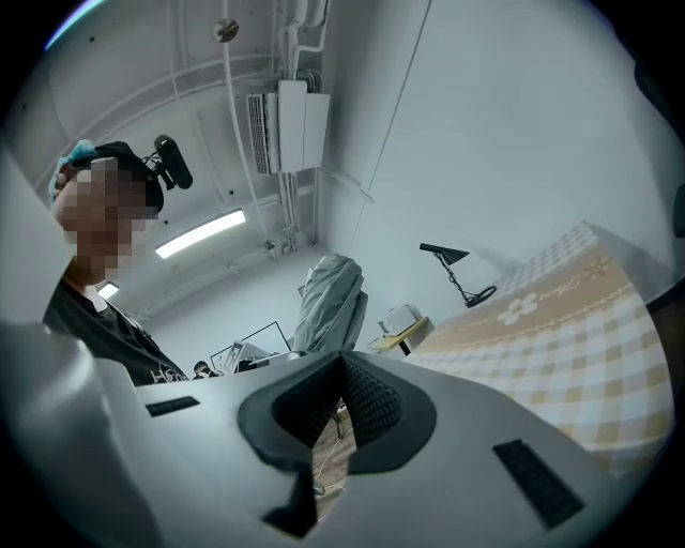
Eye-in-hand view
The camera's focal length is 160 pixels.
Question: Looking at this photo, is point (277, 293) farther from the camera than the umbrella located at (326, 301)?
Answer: Yes

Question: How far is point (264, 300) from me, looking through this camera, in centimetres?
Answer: 281.5cm

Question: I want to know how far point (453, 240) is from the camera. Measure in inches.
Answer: 43.2in

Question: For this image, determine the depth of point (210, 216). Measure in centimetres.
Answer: 205.1cm

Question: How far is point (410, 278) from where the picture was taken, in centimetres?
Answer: 171.3cm

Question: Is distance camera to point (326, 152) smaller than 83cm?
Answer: No

